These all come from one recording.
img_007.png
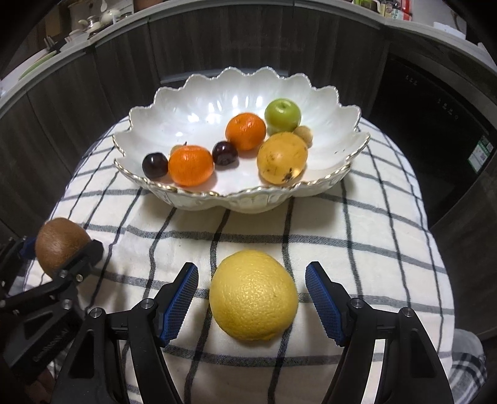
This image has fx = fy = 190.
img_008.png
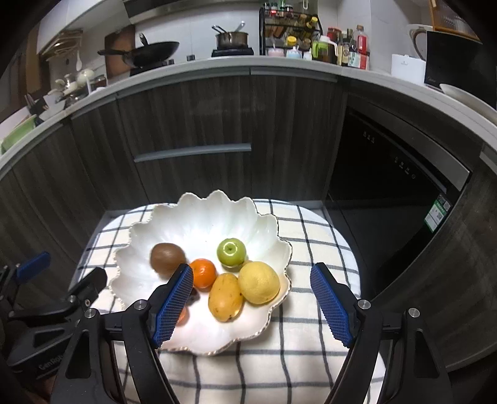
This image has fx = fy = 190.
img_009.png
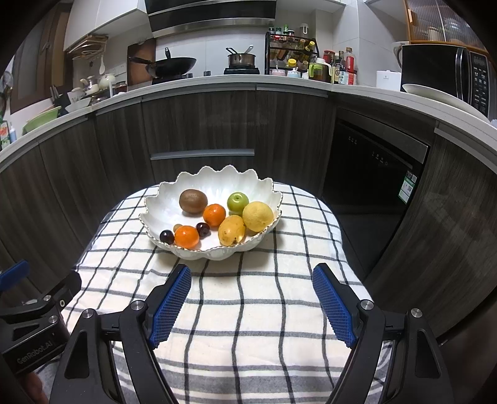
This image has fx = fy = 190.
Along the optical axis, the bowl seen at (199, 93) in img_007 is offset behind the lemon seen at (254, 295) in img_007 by 165 millimetres.
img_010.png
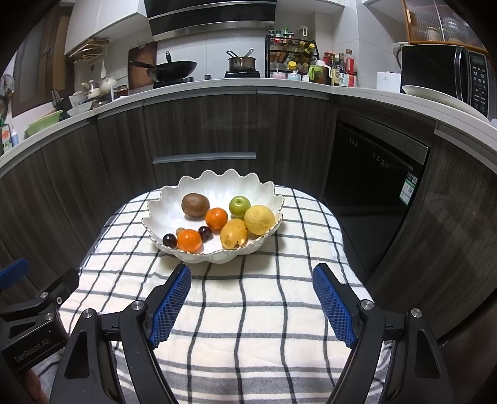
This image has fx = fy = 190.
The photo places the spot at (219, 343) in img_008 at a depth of 196 millimetres.
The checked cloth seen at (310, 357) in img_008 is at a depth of 206 millimetres.
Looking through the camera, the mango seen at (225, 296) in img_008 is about 242 millimetres away.
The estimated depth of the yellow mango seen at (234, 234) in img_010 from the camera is 336 millimetres.
